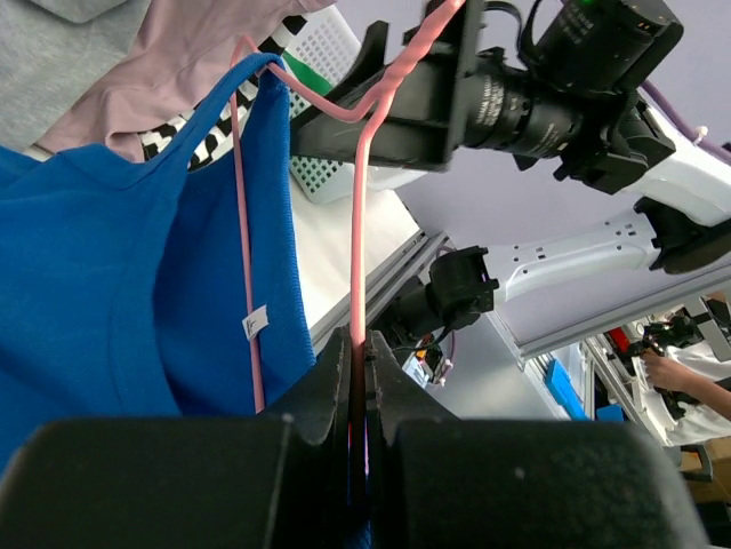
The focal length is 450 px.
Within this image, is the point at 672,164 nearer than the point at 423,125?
No

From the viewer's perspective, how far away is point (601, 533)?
0.095 ft

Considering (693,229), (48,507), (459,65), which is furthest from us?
(693,229)

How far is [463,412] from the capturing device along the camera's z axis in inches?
26.05

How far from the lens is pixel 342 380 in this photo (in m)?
0.095

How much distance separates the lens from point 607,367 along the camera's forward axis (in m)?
1.237

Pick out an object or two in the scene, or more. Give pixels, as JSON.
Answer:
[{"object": "pink hanger", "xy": [356, 206]}]

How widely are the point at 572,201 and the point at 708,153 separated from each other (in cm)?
37.8

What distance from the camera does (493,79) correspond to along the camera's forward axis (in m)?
0.279

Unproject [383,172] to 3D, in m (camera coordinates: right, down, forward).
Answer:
(0.021, -0.138, 0.577)

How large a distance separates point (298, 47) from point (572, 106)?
22.82 inches

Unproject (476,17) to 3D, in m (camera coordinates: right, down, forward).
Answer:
(0.056, -0.133, 0.225)

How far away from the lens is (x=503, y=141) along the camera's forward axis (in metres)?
0.302

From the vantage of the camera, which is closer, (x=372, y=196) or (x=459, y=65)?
(x=459, y=65)

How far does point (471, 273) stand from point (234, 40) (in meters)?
0.362

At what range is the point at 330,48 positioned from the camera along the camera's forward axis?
72.8cm

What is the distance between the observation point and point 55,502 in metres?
0.030

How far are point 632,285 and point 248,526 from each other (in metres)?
0.890
